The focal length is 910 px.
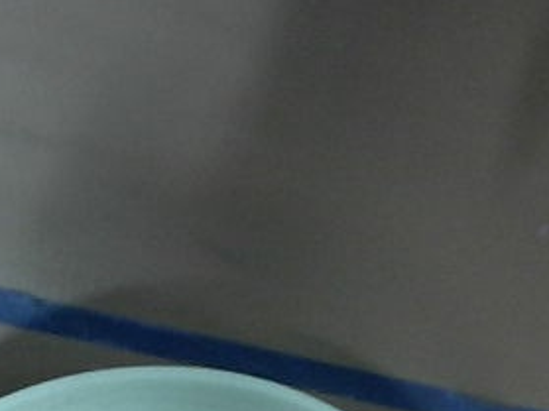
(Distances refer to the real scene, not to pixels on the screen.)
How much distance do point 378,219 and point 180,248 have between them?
5.6 centimetres

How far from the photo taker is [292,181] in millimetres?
253

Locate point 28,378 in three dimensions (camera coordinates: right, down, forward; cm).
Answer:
(-7.1, 5.0, 25.4)

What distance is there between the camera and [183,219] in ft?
0.82

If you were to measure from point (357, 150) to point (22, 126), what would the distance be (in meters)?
0.09

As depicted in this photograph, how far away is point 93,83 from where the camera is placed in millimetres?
237

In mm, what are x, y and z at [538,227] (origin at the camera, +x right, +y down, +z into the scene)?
(74, 7, 269)

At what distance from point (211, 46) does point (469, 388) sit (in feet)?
0.42

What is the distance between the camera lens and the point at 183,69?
0.788 ft

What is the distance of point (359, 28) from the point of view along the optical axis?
9.67 inches

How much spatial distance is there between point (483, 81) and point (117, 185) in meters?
0.10

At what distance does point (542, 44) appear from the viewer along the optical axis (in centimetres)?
25.5

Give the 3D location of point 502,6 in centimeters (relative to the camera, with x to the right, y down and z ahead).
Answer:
(5.8, -5.1, 25.1)

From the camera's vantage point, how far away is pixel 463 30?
250mm

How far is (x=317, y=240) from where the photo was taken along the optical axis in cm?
25.9

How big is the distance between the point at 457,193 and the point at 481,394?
64mm

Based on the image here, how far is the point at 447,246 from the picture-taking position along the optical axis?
26.6 cm
